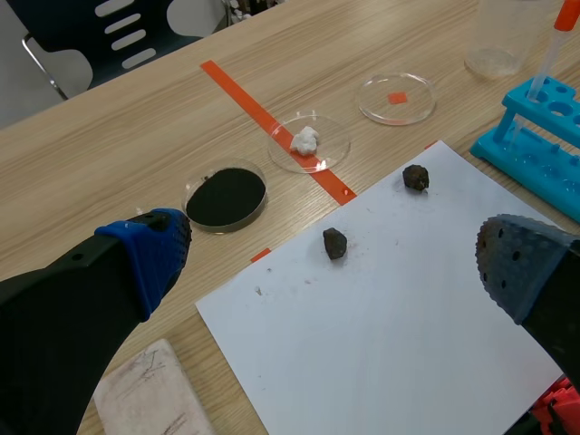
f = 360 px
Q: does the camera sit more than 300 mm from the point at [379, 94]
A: yep
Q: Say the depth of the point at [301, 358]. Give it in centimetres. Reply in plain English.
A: The depth of the point at [301, 358] is 27.2 cm.
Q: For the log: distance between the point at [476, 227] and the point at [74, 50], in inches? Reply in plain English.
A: A string stretched from the point at [476, 227] to the point at [74, 50] would measure 42.1 in.
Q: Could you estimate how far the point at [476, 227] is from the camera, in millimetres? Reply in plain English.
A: The point at [476, 227] appears at a camera distance of 320 mm.
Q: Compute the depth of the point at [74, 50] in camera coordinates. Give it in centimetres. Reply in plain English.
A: The camera is separated from the point at [74, 50] by 93.3 cm.
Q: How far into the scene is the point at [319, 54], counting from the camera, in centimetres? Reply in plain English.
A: The distance between the lens and the point at [319, 54] is 49.5 cm.
